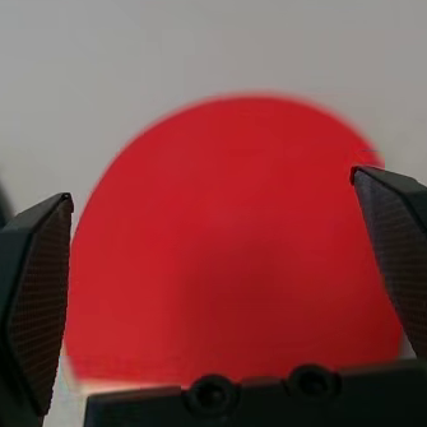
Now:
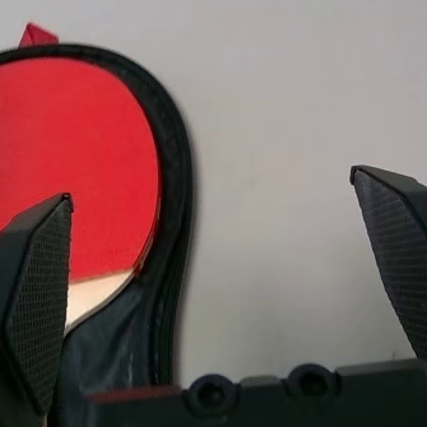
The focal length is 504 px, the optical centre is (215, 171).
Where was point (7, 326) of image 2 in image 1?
on the gripper
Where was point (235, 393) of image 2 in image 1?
on the gripper
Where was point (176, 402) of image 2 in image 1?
on the gripper
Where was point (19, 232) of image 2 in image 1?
on the gripper
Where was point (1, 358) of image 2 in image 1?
on the gripper
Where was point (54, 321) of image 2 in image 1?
on the gripper
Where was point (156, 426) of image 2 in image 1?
on the gripper
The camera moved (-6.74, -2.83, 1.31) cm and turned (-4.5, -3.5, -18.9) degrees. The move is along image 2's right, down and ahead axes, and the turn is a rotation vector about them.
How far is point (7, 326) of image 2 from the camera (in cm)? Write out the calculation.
Same point in image 1: it moves with the camera, so can't triangulate
Depth by eye ≈ 8.0 cm
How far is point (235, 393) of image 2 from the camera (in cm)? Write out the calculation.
Same point in image 1: it moves with the camera, so can't triangulate
Depth by eye ≈ 6.2 cm
